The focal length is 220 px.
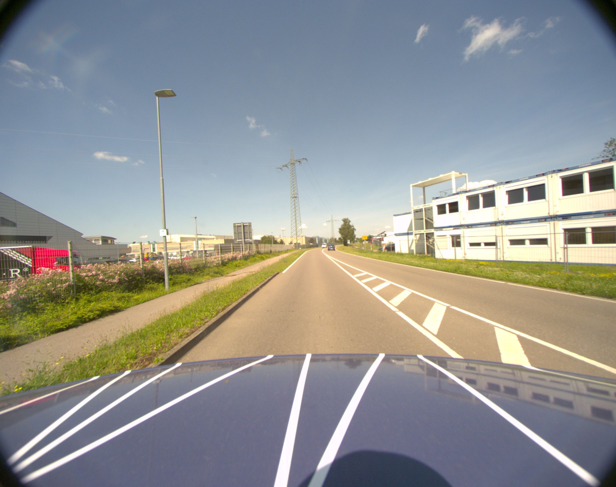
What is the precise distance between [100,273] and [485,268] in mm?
16287

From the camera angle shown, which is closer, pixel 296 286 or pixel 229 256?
pixel 296 286

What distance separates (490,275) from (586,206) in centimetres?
906

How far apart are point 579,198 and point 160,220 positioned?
838 inches

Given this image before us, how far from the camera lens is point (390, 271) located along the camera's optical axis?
1207cm

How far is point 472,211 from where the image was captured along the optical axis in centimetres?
1680

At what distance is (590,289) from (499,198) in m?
12.0

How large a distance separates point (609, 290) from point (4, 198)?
88.2 metres

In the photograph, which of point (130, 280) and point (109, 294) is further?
point (130, 280)

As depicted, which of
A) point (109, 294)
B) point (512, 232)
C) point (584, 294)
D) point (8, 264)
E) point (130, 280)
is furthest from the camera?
point (512, 232)

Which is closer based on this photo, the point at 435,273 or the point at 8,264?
the point at 8,264

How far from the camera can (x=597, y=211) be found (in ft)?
37.8

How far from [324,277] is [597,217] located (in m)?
14.9

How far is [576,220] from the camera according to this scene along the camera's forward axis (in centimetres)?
1217

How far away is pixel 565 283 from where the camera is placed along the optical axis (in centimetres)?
646

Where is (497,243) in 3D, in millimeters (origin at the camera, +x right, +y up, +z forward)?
(13405, 180, 15375)

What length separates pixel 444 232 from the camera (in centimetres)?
1872

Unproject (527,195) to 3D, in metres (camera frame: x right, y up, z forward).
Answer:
(14.14, 3.24, 14.01)

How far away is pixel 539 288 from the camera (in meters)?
6.77

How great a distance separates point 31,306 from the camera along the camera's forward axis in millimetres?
5280

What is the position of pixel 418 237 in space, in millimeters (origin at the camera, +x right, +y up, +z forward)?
(13999, 1129, 27680)

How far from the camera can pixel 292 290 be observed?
8.12 metres

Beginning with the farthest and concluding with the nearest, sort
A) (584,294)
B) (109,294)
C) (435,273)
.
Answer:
(435,273)
(109,294)
(584,294)
